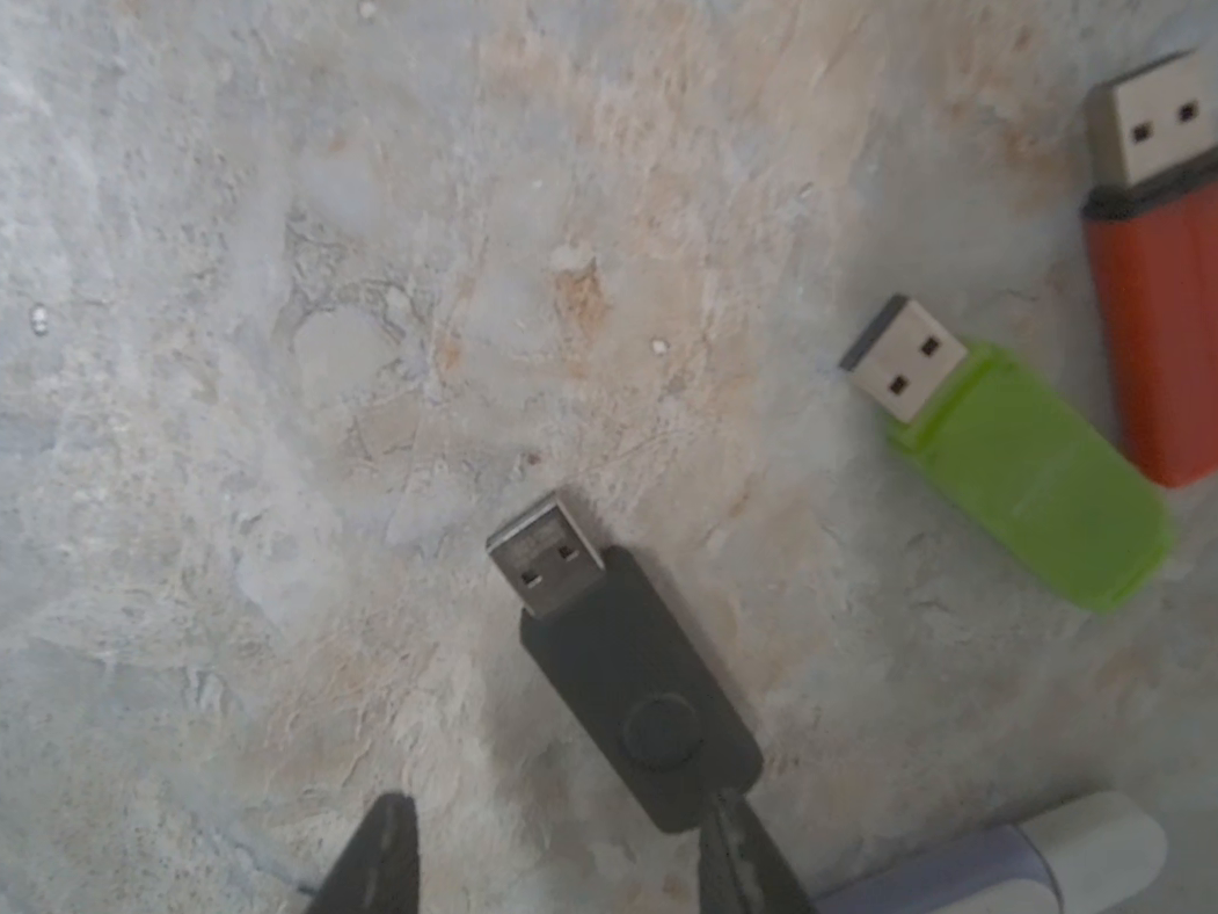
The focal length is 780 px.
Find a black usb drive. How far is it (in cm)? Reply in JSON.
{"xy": [599, 631], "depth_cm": 11.0}
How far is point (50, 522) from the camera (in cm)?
10.7
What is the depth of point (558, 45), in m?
0.098
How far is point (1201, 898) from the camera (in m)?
0.143
